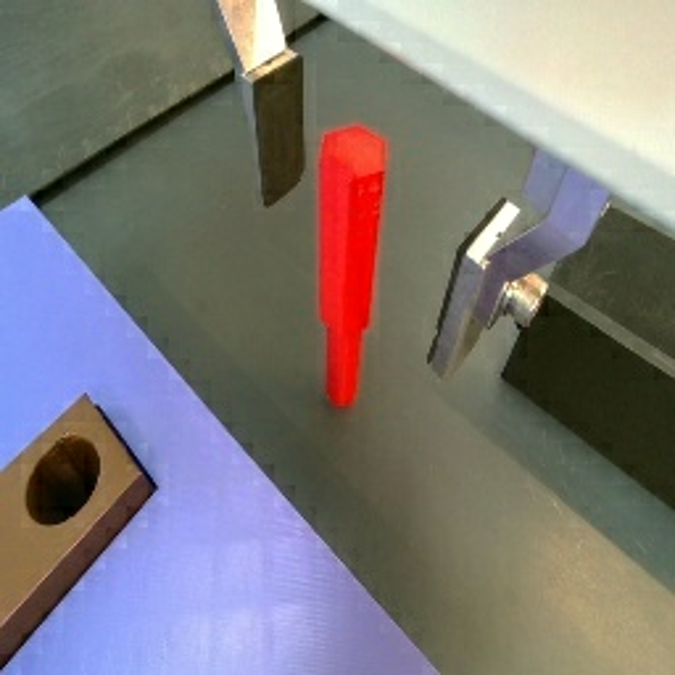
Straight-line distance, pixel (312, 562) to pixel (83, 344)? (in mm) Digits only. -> 100
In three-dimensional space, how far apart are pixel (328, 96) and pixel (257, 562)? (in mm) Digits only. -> 292
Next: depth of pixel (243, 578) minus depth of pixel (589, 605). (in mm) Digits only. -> -47
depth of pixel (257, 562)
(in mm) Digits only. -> 112
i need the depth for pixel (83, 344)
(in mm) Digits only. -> 145
